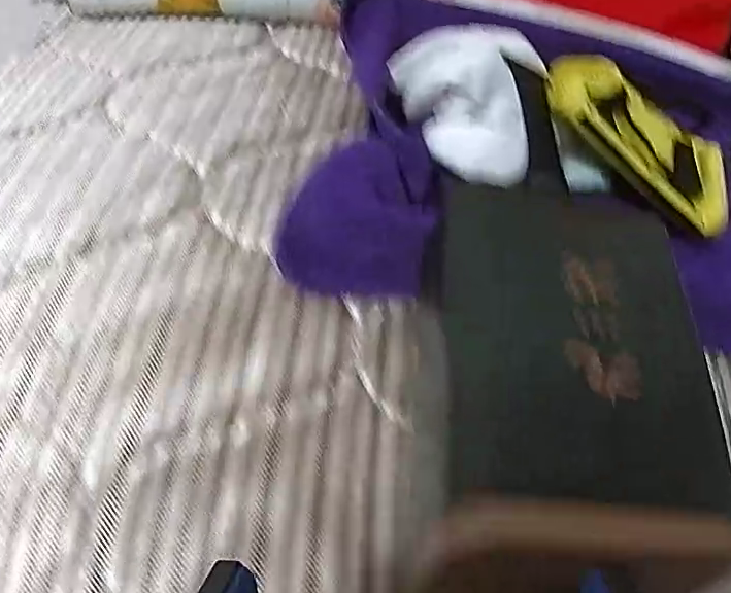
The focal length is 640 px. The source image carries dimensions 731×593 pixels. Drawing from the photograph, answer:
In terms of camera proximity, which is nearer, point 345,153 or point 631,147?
point 345,153

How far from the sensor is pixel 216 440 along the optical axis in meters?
0.20

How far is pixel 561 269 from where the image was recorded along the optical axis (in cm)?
17.3

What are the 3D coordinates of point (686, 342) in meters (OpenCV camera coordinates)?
(0.090, 0.010, 0.162)

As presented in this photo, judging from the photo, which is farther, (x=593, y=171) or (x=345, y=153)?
(x=593, y=171)

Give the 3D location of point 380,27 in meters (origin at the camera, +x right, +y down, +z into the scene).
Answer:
(0.006, -0.148, 0.324)

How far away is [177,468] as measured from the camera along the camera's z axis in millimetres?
189

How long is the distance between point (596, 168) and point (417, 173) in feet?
0.29

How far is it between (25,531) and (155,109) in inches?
8.79

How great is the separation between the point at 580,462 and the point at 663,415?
2.9 centimetres

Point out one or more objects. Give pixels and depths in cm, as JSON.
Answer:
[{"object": "dark book", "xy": [575, 367], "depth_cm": 15.0}]

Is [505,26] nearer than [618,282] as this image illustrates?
No

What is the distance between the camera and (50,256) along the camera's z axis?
24.2cm

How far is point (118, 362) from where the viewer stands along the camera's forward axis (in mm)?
212

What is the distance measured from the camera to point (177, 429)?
198 millimetres

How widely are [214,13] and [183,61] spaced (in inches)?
2.04

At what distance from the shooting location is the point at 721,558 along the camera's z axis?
0.12 meters

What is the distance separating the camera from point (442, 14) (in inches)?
13.71
